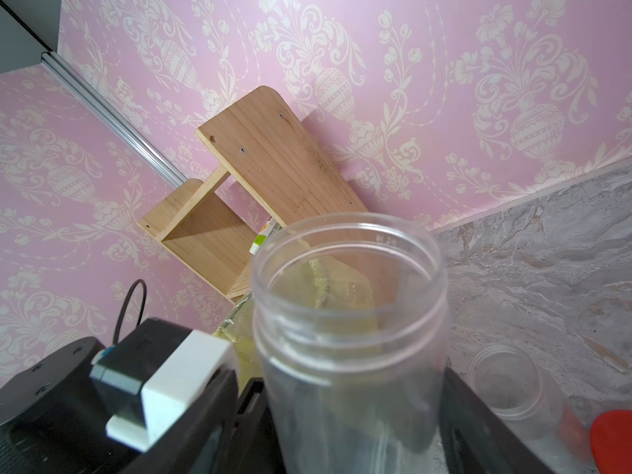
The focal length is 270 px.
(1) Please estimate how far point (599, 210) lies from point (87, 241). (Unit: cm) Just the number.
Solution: 109.1
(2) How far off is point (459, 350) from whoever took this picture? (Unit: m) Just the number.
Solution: 0.415
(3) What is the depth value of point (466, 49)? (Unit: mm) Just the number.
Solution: 429
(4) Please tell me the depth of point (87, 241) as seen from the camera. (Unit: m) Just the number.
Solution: 0.720
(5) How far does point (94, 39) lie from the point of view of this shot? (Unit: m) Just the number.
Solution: 0.696
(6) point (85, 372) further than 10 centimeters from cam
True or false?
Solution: True.
